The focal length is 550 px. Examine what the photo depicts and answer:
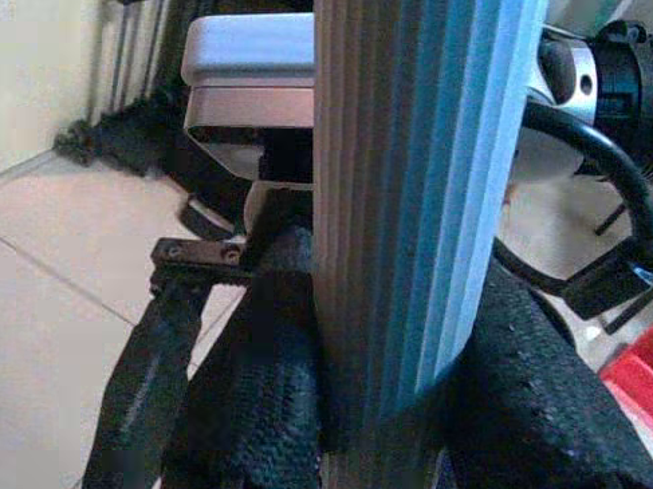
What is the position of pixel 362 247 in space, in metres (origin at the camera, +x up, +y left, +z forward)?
(0.000, -0.004, 0.059)

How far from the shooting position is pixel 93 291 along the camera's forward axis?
3.084 feet

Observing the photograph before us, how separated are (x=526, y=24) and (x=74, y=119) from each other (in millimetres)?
1237

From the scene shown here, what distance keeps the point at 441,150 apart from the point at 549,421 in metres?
0.030

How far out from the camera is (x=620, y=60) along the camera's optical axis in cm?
22.0

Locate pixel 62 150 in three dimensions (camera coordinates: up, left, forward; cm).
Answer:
(19.7, 55.4, 110.6)

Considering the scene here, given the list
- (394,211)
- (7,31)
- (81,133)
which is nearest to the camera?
(394,211)

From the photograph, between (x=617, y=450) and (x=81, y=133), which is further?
(x=81, y=133)

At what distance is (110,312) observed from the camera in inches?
36.53

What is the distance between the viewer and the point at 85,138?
109.5 cm

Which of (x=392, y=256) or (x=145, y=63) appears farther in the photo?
(x=145, y=63)

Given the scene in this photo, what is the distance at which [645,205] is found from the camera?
0.454ft

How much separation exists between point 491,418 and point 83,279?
99.4 cm

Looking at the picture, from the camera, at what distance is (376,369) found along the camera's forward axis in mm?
66

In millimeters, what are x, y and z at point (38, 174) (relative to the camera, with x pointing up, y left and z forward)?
(139, 574, 1052)

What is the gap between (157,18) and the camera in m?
1.169

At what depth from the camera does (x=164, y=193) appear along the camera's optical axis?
1154 mm

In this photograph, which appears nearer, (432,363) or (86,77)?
(432,363)

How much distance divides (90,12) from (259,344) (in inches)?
44.80

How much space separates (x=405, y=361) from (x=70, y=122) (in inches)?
48.06

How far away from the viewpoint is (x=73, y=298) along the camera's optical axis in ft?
3.021

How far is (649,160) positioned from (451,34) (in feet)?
0.722

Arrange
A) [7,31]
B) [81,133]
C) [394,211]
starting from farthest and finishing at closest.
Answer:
[81,133], [7,31], [394,211]
